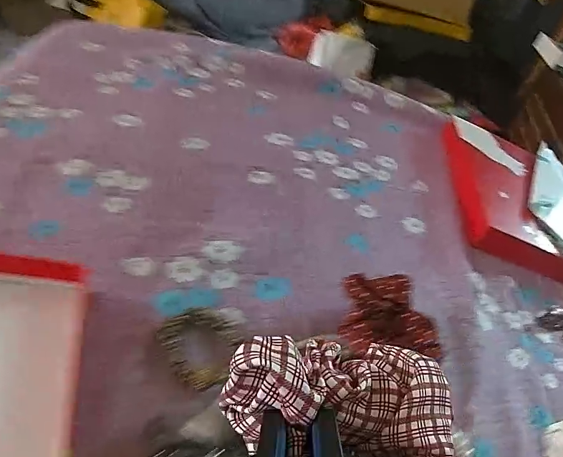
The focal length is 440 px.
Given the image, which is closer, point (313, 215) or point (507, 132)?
point (313, 215)

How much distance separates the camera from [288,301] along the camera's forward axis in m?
0.340

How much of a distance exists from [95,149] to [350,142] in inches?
11.40

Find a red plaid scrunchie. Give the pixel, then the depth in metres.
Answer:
(361, 397), 0.119 metres

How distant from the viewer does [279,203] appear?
0.412m

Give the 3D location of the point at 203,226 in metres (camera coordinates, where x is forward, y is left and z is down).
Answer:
(0.368, 0.066, -0.002)

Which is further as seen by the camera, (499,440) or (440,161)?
(440,161)

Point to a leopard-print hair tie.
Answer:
(196, 350)

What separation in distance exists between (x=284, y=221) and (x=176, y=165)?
0.117 metres

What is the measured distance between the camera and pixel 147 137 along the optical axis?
1.407 feet

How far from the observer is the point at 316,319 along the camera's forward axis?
13.19 inches

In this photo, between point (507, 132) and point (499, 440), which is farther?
point (507, 132)

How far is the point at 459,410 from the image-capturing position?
312 millimetres

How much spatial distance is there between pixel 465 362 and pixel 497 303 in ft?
0.317

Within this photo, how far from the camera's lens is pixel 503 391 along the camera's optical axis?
0.337 meters

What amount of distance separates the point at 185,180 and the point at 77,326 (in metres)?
0.174

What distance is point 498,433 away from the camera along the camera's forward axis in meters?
0.306

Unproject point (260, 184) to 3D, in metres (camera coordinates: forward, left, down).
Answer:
(0.424, 0.020, -0.043)

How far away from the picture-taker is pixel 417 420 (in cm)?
12.0

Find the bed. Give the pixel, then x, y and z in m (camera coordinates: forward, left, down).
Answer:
[175,175], at (0.401, 0.098, -0.051)
